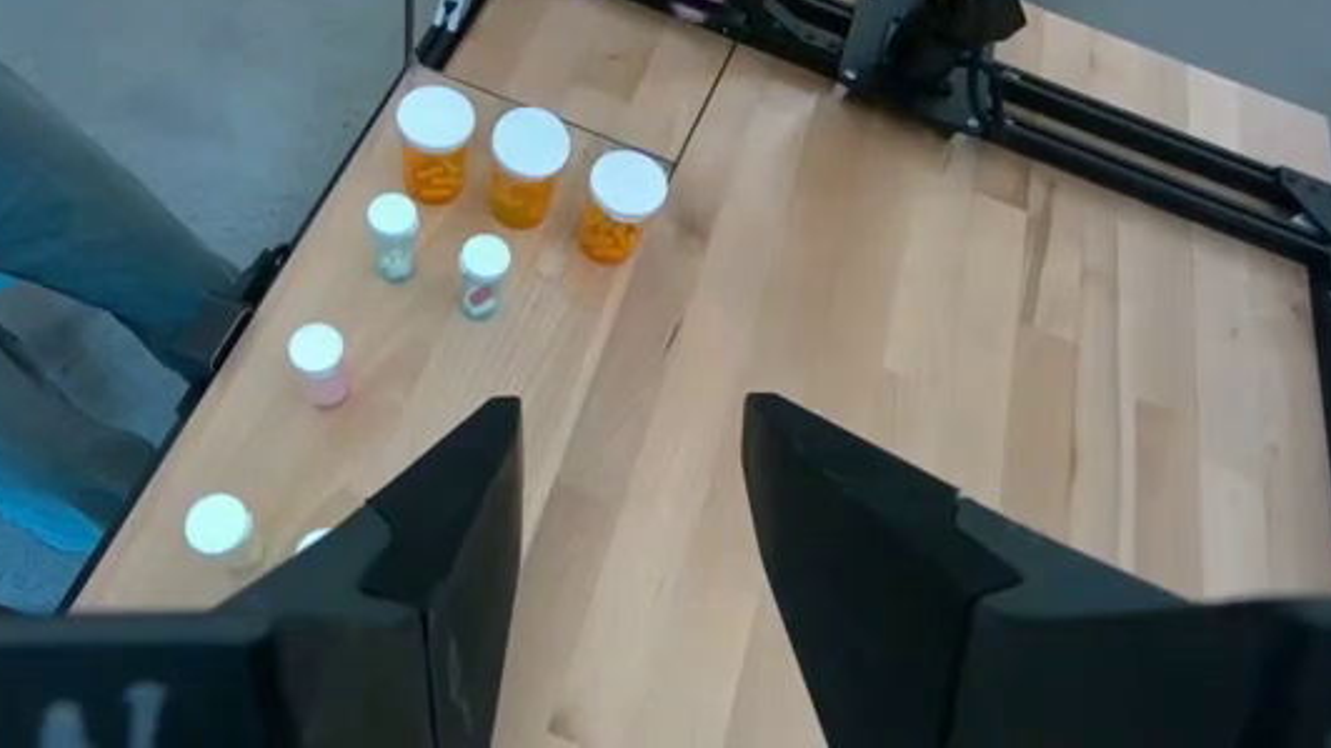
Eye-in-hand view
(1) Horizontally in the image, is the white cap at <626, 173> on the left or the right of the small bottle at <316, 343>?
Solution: right
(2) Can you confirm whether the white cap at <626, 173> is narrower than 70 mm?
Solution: yes
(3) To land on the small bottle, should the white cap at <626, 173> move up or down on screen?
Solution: down
